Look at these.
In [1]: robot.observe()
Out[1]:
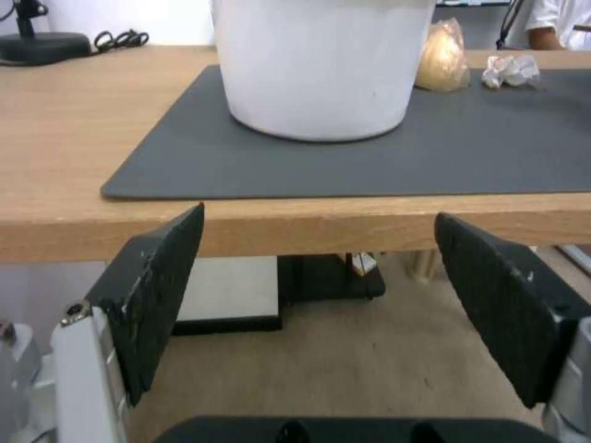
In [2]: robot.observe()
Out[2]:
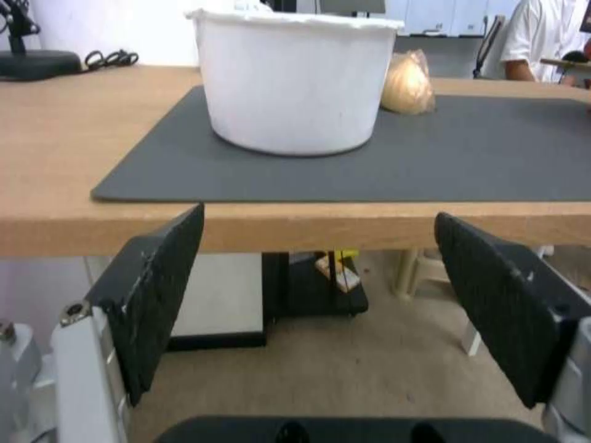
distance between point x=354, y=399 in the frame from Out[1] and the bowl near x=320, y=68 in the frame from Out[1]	90.9 cm
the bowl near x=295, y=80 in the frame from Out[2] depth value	26.3 cm
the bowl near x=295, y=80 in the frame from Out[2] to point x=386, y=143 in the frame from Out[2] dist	14.6 cm
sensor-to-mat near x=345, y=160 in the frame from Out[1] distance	25.4 cm
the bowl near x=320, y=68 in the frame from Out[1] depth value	23.6 cm
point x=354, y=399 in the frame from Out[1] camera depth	96.3 cm
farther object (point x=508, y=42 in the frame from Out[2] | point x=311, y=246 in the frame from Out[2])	point x=508, y=42 in the frame from Out[2]
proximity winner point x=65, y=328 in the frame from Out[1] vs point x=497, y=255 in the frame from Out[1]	point x=65, y=328 in the frame from Out[1]
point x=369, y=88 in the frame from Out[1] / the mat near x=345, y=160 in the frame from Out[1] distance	5.1 cm
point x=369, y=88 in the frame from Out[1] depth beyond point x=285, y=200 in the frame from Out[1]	4.0 cm
